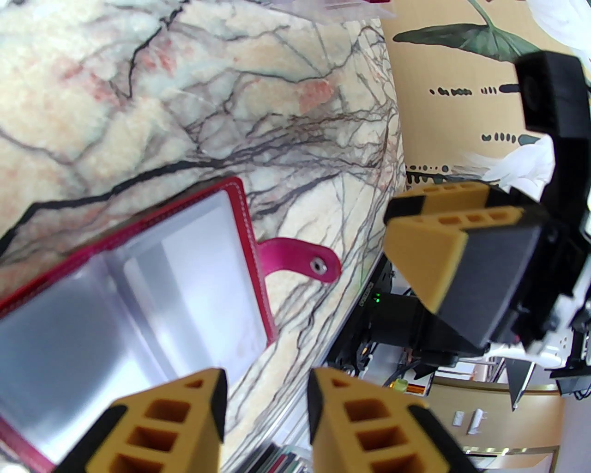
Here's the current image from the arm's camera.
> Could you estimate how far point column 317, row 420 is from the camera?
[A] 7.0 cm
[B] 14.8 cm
[A]
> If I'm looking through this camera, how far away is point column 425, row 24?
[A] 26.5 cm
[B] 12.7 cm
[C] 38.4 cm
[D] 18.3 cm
[C]
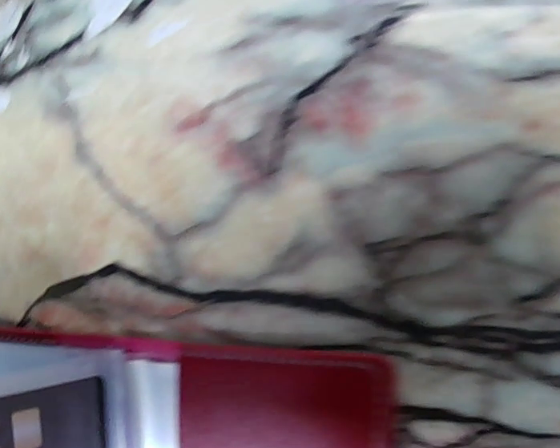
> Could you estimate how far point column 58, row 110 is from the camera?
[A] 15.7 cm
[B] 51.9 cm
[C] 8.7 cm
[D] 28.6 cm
[A]
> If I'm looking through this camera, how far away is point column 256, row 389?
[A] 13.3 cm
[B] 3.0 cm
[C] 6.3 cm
[A]
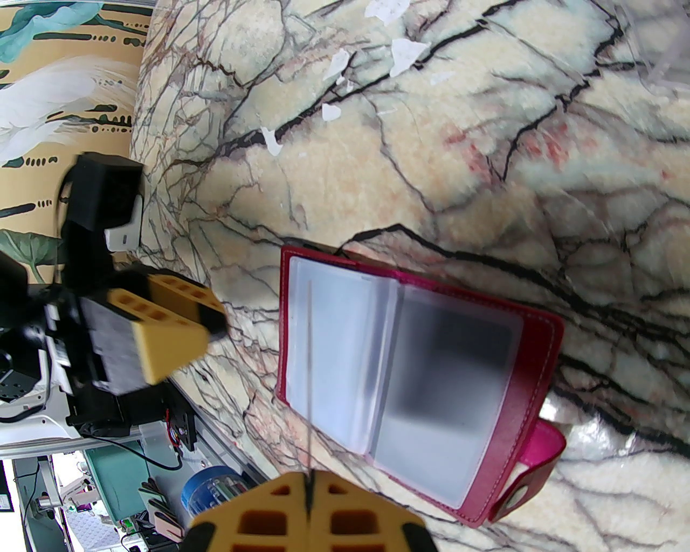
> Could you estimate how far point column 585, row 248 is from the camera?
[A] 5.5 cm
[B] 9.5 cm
[B]
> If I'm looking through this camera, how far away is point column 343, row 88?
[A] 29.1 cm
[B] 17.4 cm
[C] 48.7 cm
[B]
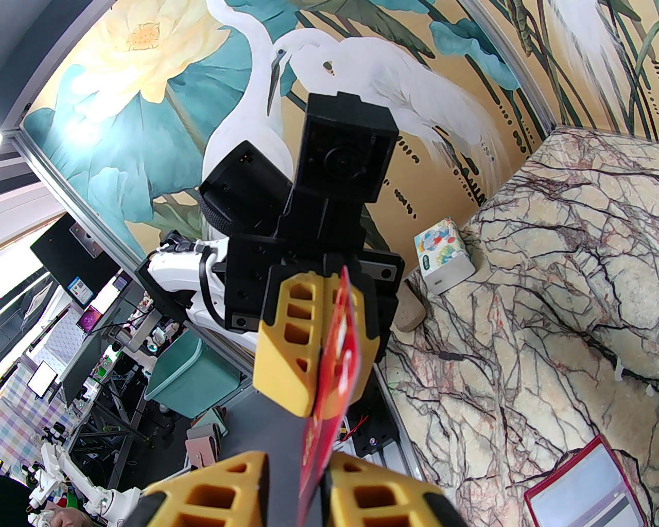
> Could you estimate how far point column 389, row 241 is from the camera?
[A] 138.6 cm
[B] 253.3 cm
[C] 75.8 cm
[C]
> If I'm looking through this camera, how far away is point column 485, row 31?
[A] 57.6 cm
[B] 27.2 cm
[A]
